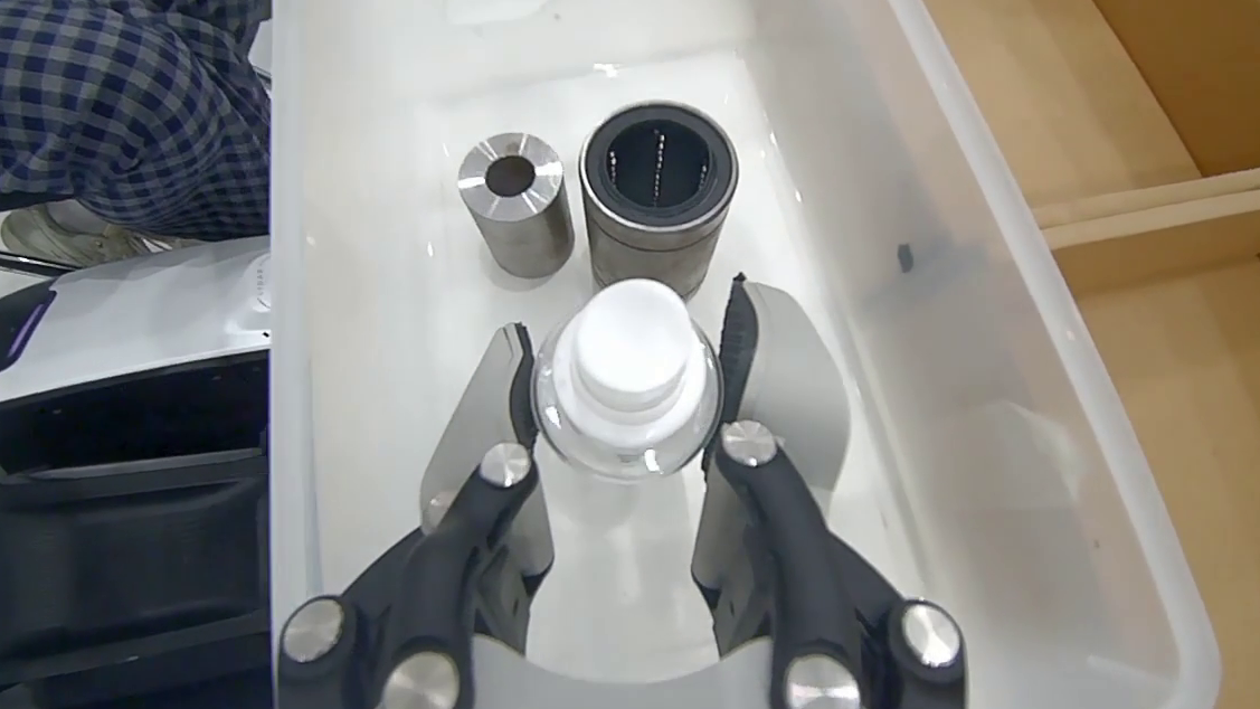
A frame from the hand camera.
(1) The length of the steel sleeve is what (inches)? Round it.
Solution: 2in.
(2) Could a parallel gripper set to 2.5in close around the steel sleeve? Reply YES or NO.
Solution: YES.
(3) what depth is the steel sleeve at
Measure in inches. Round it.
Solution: 8in.
